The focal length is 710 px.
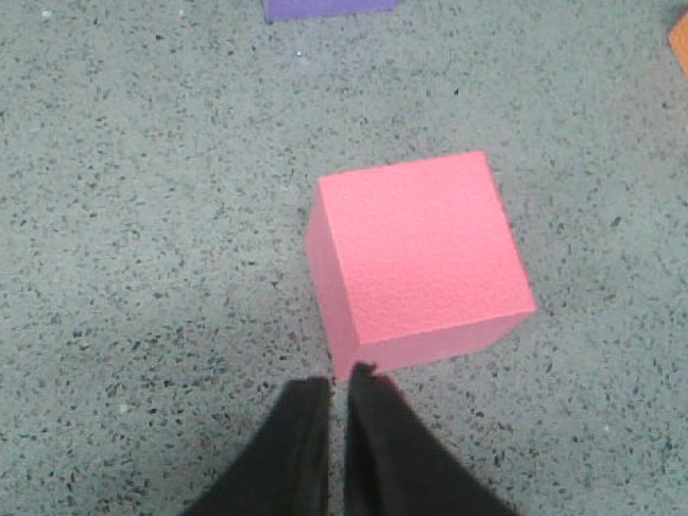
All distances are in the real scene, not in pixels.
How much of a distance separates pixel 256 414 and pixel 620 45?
0.799ft

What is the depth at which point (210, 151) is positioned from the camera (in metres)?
0.295

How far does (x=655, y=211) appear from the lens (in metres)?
0.312

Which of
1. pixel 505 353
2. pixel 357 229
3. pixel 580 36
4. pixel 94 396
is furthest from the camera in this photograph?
pixel 580 36

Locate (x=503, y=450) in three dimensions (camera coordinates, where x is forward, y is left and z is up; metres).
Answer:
(0.267, -0.060, -0.072)

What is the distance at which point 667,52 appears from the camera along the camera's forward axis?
1.132 feet

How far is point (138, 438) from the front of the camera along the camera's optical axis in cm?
25.1

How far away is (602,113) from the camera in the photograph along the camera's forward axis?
0.327 meters

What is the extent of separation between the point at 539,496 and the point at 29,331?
19.7cm

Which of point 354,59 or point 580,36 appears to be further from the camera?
point 580,36

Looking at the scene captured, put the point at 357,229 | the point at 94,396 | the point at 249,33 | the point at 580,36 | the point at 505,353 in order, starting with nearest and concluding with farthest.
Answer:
the point at 357,229
the point at 94,396
the point at 505,353
the point at 249,33
the point at 580,36

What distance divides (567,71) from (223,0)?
16.2cm

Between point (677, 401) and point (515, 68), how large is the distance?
160 millimetres

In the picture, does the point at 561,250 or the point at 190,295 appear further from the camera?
the point at 561,250

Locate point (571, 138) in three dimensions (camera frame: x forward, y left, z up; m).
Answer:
(0.320, -0.102, 0.054)

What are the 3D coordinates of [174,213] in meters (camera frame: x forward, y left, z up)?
(0.283, 0.068, 0.018)

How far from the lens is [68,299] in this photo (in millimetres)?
265

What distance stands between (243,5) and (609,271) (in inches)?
7.83

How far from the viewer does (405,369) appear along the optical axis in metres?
0.273

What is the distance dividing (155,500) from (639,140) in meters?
0.254

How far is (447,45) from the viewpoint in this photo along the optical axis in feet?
1.082

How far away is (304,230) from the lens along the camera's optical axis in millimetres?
288

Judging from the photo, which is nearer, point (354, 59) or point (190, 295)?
point (190, 295)
